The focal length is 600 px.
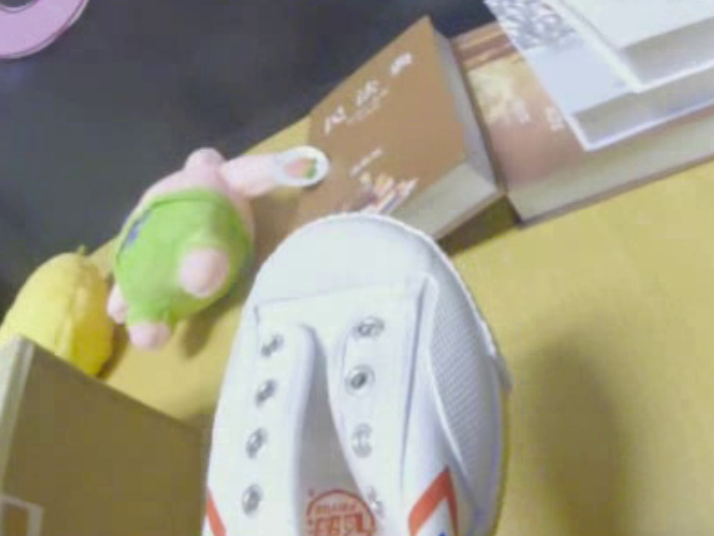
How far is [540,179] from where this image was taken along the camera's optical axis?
36.8 cm

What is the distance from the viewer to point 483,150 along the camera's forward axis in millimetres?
402

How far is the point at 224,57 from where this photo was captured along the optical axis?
30.79 inches

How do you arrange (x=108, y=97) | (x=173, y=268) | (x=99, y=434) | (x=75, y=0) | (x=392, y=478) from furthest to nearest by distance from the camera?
(x=108, y=97)
(x=75, y=0)
(x=173, y=268)
(x=99, y=434)
(x=392, y=478)

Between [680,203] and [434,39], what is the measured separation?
29.7cm

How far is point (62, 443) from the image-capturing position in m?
0.325

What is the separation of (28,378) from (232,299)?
23.2 centimetres

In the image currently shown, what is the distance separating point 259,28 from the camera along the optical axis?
748 millimetres

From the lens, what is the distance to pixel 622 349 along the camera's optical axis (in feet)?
0.974

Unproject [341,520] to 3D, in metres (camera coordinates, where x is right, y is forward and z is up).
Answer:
(-0.006, 0.136, -0.071)

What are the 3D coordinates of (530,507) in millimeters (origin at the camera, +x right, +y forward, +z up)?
(88, 276, -141)

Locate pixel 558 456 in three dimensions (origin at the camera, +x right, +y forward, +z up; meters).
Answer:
(0.104, 0.284, -0.112)

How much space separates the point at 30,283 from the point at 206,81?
1.308 ft

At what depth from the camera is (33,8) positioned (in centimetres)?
70.0

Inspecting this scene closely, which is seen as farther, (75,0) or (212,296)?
(75,0)

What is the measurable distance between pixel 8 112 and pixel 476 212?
0.811m

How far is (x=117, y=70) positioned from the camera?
2.587 ft

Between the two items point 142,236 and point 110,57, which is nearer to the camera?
point 142,236

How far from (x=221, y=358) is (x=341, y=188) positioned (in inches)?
7.56

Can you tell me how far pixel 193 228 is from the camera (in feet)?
1.558

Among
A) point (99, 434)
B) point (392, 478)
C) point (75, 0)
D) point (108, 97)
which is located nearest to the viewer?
point (392, 478)

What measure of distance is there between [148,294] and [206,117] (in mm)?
462

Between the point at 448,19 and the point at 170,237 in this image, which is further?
the point at 448,19
